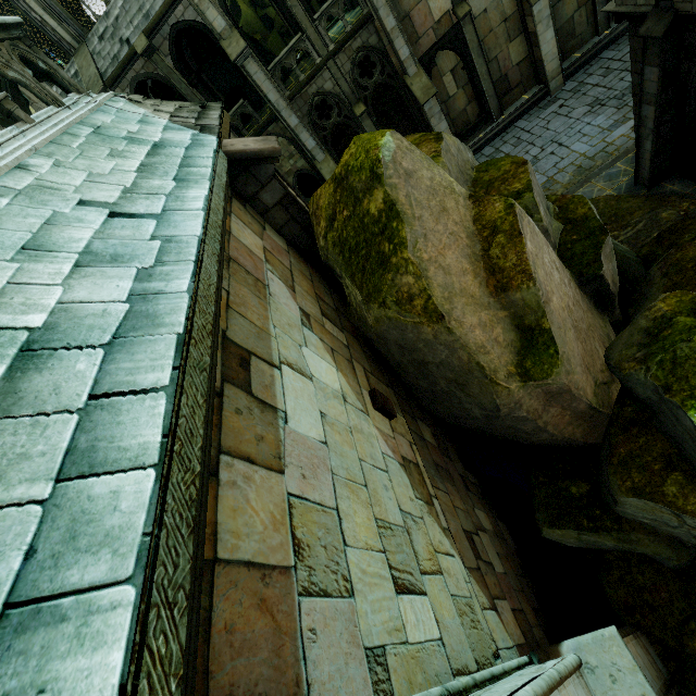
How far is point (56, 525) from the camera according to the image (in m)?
1.29

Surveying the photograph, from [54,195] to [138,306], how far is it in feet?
6.07

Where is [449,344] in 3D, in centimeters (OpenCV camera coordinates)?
(132, -5, 451)

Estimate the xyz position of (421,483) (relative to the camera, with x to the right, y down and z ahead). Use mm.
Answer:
(1058, 1951, 5016)

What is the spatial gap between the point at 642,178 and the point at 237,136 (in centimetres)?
1810

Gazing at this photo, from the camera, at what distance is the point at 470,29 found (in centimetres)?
1677

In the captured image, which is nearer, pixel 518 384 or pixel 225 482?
pixel 225 482

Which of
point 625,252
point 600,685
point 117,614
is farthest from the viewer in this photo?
point 625,252

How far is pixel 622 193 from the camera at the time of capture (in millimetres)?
13289

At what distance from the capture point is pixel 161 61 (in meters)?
15.4

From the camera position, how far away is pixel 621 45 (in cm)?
1762

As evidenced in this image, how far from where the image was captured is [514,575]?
20.0ft

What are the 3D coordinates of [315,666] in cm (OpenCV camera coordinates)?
(-18, 182, 200)

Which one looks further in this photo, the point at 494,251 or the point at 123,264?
the point at 494,251

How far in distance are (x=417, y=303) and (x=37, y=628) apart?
4.16 metres

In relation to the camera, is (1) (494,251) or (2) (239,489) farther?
(1) (494,251)

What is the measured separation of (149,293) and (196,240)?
78cm

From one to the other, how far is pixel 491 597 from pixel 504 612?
1.08 ft

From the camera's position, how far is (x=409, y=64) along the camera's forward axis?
17.0m

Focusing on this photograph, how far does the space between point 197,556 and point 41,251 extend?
2388 millimetres

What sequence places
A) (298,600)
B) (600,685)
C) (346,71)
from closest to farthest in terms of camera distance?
(298,600) < (600,685) < (346,71)

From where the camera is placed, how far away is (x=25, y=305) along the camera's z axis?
2.09 meters

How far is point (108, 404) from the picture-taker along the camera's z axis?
5.57 ft
